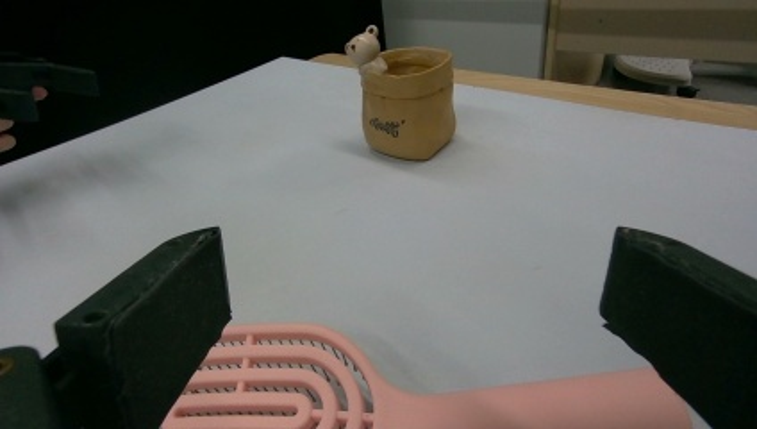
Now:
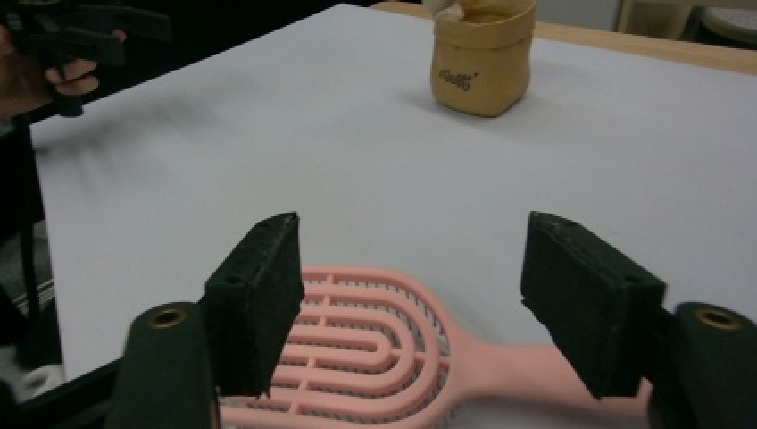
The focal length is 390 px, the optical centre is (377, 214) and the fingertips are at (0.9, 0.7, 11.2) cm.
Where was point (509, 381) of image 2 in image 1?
out of view
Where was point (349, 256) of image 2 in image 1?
[278, 312]
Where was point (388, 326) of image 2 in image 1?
[309, 385]
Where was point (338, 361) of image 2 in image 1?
out of view
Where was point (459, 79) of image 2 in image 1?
[388, 127]
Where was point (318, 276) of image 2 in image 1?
[238, 336]
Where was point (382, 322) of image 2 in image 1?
[303, 382]
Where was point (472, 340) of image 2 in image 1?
[397, 392]
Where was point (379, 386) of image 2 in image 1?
out of view
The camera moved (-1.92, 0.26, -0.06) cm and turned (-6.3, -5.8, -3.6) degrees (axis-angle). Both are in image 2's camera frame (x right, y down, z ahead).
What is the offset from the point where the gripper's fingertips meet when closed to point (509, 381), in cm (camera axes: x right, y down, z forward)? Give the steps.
In image 1: out of view, so can't triangulate
Depth: about 14.5 cm
Right of the camera = (x - centre x) * depth / focal length = (509 - 377) * 14.5 / 390 = 4.9 cm
Down from the camera = (y - centre y) * depth / focal length = (381 - 214) * 14.5 / 390 = 6.2 cm
From the fingertips = (right, down, depth) - fingertips = (4.9, 6.2, 14.5) - (0.9, 0.7, 11.2) = (4.0, 5.5, 3.3) cm
Would closing now pinch that exact spot? no
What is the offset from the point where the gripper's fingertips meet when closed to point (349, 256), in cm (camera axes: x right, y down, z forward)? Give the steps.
In image 1: (278, 312)
Lens distortion: small
Corrected for the turn = (278, 312) rotated by (6.3, 5.8, 3.6) degrees = (316, 261)
Shift in x = 316 - 349 = -33 px
Pixels from centre = 316 - 377 = -61 px
Depth = (focal length * move right - pixels from centre * move ahead) / shift = (390 * (-1.92) - (-61) * (-0.06)) / (-33) = (-748.8 - 3.66) / (-33) = -752.46 / (-33) = 22.8 cm
Right of the camera = (x - centre x) * depth / focal length = (349 - 377) * 22.8 / 390 = -1.6 cm
Down from the camera = (y - centre y) * depth / focal length = (256 - 214) * 22.8 / 390 = 2.5 cm
From the fingertips = (right, down, depth) - fingertips = (-1.6, 2.5, 22.8) - (0.9, 0.7, 11.2) = (-2.5, 1.8, 11.6) cm
Would closing now pinch that exact spot? no
